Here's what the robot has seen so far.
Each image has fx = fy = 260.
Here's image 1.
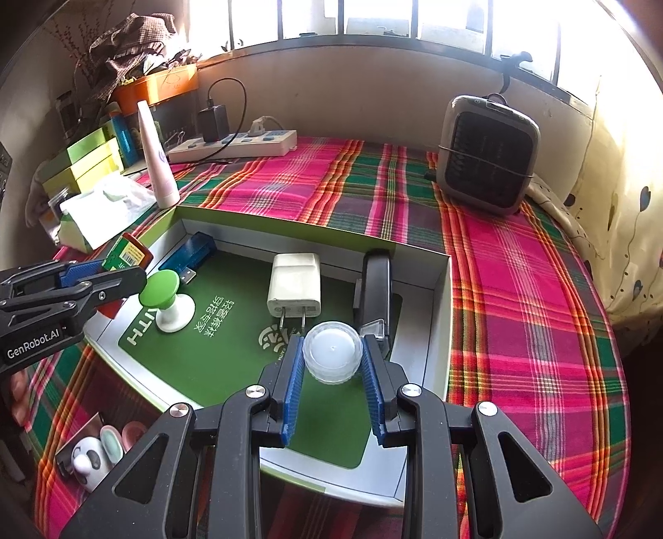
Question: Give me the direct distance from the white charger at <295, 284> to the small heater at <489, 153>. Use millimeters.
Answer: 251 mm.

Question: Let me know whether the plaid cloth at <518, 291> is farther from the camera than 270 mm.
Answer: No.

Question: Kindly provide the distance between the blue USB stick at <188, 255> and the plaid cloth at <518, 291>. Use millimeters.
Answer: 283 mm.

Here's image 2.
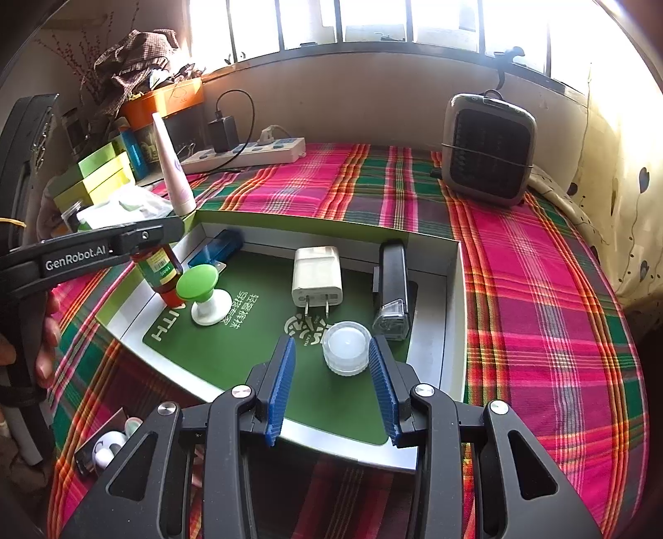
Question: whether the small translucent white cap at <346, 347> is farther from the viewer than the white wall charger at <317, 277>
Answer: No.

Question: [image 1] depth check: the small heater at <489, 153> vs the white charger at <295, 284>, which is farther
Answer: The small heater.

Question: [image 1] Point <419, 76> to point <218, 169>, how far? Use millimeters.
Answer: 388 mm.

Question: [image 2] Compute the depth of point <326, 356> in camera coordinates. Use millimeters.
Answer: 136 mm.

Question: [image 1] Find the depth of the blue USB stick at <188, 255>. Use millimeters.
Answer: 185 mm.

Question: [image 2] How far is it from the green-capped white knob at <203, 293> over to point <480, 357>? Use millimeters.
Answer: 183 mm.

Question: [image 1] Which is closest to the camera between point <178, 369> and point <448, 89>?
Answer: Point <178, 369>.

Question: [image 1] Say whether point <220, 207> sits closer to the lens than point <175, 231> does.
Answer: No.

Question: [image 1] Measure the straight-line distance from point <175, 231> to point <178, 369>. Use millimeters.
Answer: 141 mm.

